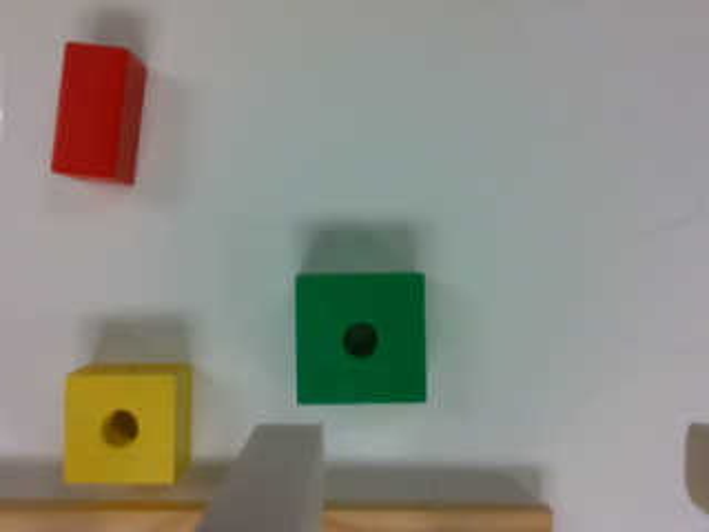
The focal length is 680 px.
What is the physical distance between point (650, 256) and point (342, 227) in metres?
0.154

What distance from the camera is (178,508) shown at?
0.328 metres

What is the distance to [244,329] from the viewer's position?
33.9 cm

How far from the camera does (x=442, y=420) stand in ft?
1.115

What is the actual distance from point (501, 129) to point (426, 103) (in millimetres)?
40

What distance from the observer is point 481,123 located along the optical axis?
339 millimetres

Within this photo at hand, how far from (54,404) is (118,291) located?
64mm

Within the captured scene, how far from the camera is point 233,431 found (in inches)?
13.36

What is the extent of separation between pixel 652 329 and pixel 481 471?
110 millimetres

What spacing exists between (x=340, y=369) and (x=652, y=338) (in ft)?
0.518

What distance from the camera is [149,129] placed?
1.109 ft

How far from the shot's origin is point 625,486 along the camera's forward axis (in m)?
0.341

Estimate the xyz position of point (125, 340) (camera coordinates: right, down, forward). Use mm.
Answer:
(-114, 38, 339)

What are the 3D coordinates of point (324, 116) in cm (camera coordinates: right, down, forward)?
(-1.6, -7.4, 33.9)

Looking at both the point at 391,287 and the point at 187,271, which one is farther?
the point at 187,271

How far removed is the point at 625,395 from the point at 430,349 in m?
0.099

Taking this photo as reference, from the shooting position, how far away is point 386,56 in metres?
0.339

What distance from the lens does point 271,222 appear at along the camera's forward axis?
339mm

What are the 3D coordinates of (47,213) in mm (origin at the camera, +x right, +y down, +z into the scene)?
(-152, -25, 338)

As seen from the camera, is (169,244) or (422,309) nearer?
(422,309)

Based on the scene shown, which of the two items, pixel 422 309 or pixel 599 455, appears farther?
pixel 599 455
